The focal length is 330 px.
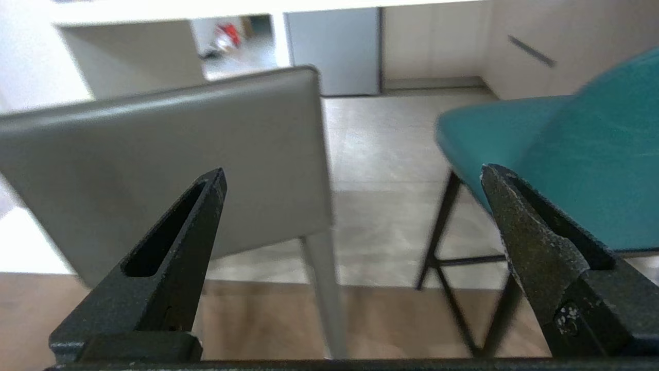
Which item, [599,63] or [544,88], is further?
[544,88]

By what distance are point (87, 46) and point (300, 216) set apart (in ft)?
2.302

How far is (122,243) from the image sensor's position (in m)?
0.421

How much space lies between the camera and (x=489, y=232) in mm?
1178

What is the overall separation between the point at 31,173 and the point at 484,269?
111.3 cm

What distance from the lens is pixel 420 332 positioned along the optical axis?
907 mm

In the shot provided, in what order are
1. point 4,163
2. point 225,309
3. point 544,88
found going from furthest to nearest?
point 544,88, point 225,309, point 4,163

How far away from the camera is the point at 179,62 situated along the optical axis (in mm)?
1120

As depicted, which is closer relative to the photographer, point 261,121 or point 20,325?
point 261,121

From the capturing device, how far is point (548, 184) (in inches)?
14.49

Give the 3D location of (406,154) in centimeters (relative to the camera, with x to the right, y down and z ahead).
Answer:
(37.8, -16.0, 164.8)

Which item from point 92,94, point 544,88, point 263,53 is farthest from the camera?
point 263,53

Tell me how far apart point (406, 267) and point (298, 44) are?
174.5 centimetres

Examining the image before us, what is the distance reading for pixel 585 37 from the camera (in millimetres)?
1141

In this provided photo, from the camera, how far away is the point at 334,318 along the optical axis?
0.644 meters

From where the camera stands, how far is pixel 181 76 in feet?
3.678

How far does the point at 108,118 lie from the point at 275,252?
89.6 cm

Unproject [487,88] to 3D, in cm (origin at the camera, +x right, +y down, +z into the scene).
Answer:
(104.6, -64.9, 218.2)

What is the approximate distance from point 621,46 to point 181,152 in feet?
4.129

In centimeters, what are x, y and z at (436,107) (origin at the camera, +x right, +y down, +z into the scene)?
(65.5, -48.7, 203.1)

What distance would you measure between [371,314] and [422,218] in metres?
0.460

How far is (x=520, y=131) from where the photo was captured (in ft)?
1.800

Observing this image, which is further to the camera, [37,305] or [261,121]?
[37,305]
